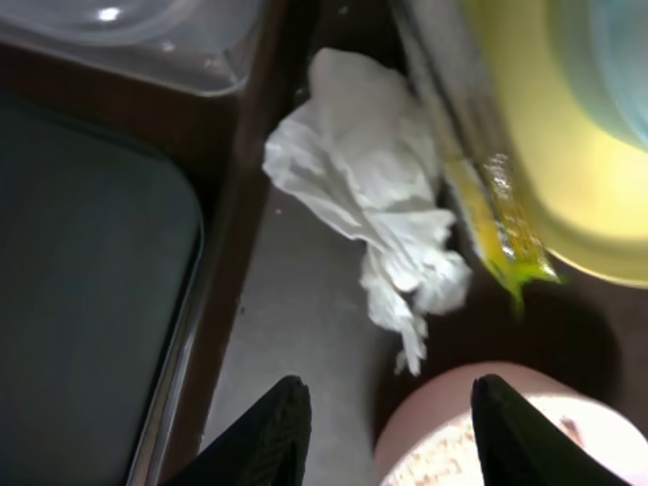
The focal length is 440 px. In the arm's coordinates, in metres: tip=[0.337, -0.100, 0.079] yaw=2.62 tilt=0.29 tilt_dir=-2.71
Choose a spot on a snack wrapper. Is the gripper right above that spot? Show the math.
Snack wrapper: at (500, 222)
Going straight down, the gripper lands at: (347, 281)
Gap right in the picture ≈ 0.046 m
Gap up in the picture ≈ 0.030 m
Picture right, in the arm's axes = (cos(yaw), sin(yaw)) = (cos(2.62), sin(2.62)) = (-0.867, 0.498)
Picture up, in the arm's axes = (-sin(yaw), cos(yaw)) = (-0.498, -0.867)
Move = gap right · picture right + gap up · picture up = 0.046 · (-0.867, 0.498) + 0.030 · (-0.498, -0.867) = (-0.055, -0.003) m
Goal = tip + move = (0.337, -0.100) + (-0.055, -0.003) = (0.282, -0.103) m
Distance to move = √((-0.055)² + (-0.003)²) = 0.055 m
Lined up (within 0.02 m)? 0.055 ≥ 0.02, so no
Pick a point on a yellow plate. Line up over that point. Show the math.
Yellow plate: at (627, 215)
Going straight down, the gripper lands at: (347, 281)
Gap right in the picture ≈ 0.119 m
Gap up in the picture ≈ 0.027 m
Picture right, in the arm's axes = (cos(yaw), sin(yaw)) = (cos(2.62), sin(2.62)) = (-0.867, 0.498)
Picture up, in the arm's axes = (-sin(yaw), cos(yaw)) = (-0.498, -0.867)
Move = gap right · picture right + gap up · picture up = 0.119 · (-0.867, 0.498) + 0.027 · (-0.498, -0.867) = (-0.117, 0.036) m
Goal = tip + move = (0.337, -0.100) + (-0.117, 0.036) = (0.220, -0.064) m
Distance to move = √((-0.117)² + 0.036²) = 0.122 m
Already lined up (within 0.02 m)? 0.122 ≥ 0.02, so no
